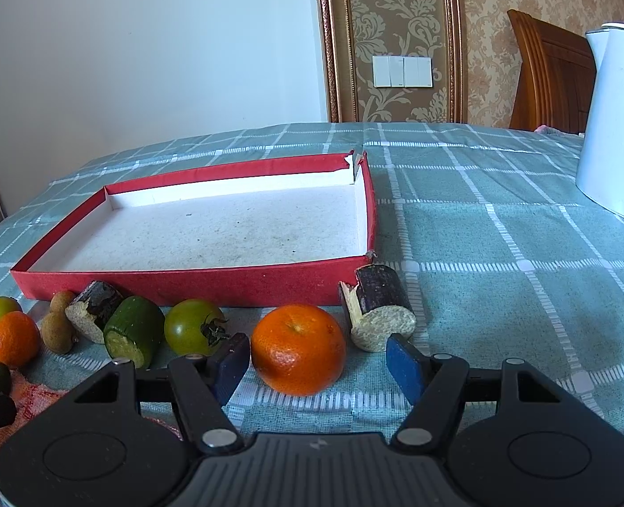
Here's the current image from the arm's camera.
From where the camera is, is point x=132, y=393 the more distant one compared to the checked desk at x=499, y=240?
Nope
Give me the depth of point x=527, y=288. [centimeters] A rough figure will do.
The camera is 19 centimeters from point x=527, y=288.
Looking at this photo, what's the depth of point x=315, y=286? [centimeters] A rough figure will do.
I'd say 19 centimeters.
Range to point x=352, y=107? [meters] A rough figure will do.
Point x=352, y=107 sits about 0.83 meters away.
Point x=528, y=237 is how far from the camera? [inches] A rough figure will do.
10 inches from the camera.
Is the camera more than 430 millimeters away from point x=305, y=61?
Yep
